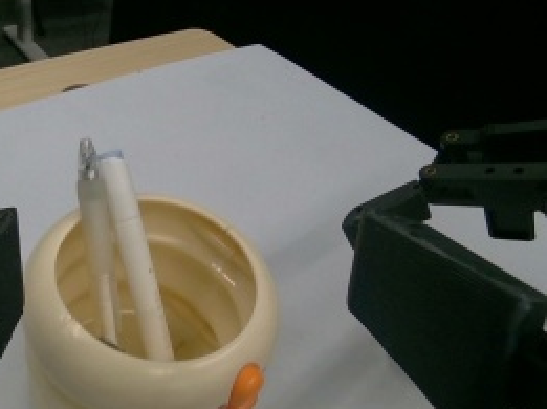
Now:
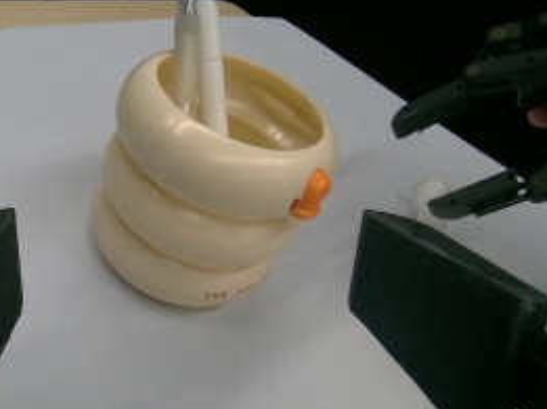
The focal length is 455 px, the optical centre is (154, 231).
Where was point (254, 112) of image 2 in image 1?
[194, 244]
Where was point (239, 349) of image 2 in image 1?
out of view
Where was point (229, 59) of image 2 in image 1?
[154, 203]
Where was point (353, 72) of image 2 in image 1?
[340, 100]
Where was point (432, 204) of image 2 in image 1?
hidden
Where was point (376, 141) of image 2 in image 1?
[365, 191]
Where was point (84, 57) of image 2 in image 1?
[39, 144]
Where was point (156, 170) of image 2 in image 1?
[62, 381]
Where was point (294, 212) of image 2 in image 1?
out of view
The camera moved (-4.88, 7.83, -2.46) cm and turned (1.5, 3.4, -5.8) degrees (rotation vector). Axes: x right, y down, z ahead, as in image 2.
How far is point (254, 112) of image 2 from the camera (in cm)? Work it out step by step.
In image 1: (194, 244)
Lens distortion: small
Corrected for the turn = (194, 244) rotated by (-1.5, -3.4, 5.8) degrees = (165, 258)
Parallax in y = 258 - 112 = 146 px
Pixels from centre = 258 - 231 = 27 px
Depth = (focal length * move down - pixels from centre * move ahead) / parallax = (455 * 7.83 - 27 * (-2.46)) / 146 = (3562.65 - (-66.42)) / 146 = 3629.07 / 146 = 24.9 cm
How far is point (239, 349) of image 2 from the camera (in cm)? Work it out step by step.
In image 1: out of view, so can't triangulate
Depth ~ 22.9 cm
